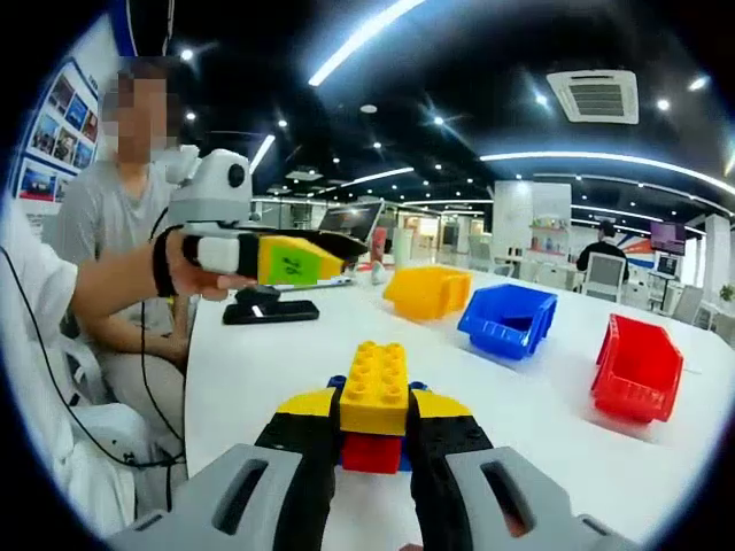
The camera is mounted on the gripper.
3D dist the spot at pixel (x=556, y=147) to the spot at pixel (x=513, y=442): 4.33 m
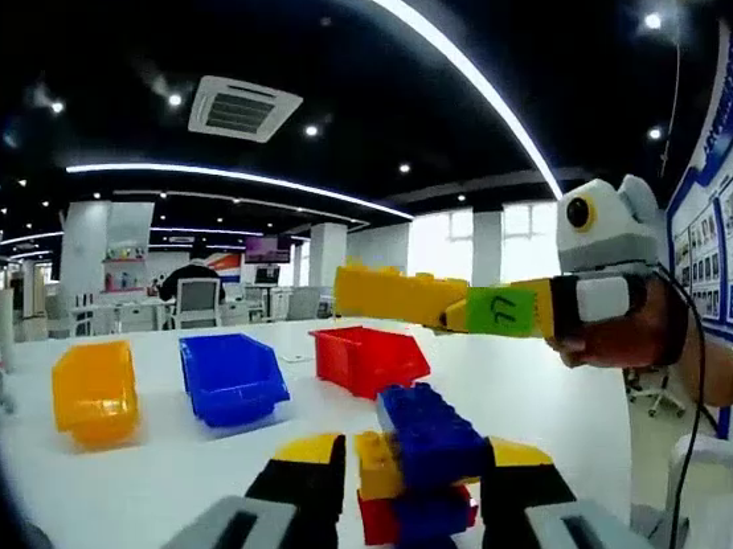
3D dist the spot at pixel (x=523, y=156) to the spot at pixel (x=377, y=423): 4.08 m
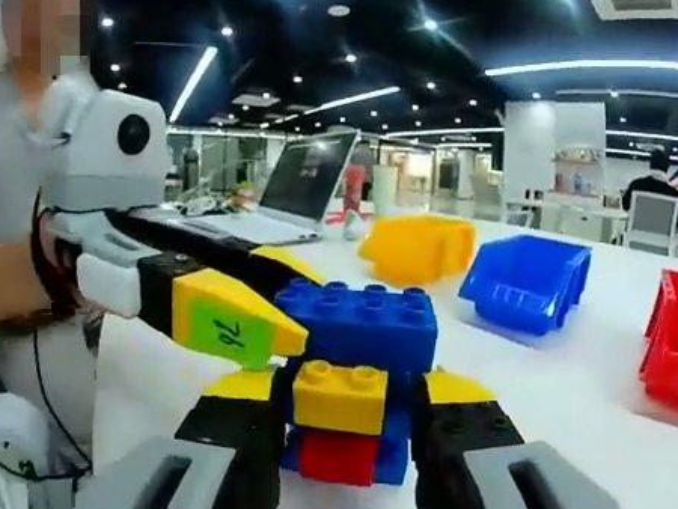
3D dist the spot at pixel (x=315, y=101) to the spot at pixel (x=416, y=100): 1.67 m
